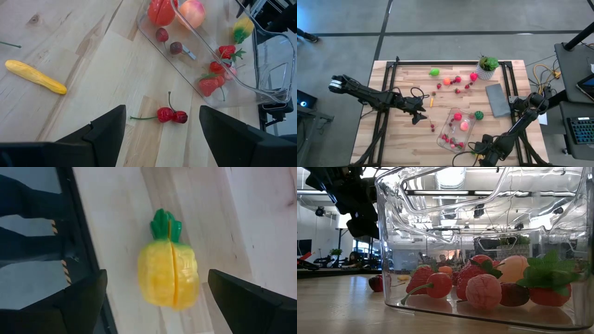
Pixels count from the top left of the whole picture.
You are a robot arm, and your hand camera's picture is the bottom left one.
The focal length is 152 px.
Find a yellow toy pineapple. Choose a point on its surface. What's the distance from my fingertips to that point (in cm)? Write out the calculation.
Where the fingertips would meet: at (162, 275), depth ≈ 10.9 cm
Yellow toy pineapple: at (168, 277), depth ≈ 11.2 cm
Ahead = object depth - fingertip depth = 11.2 - 10.9 = 0.3 cm
Right of the fingertips ≈ 0.5 cm
Down from the fingertips ≈ 0.2 cm
Distance = √(ahead² + right² + down²) = √(0.3² + 0.5² + 0.2²) = 0.6 cm
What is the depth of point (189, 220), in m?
0.138
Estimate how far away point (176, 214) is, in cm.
14.0
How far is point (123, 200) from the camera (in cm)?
14.9
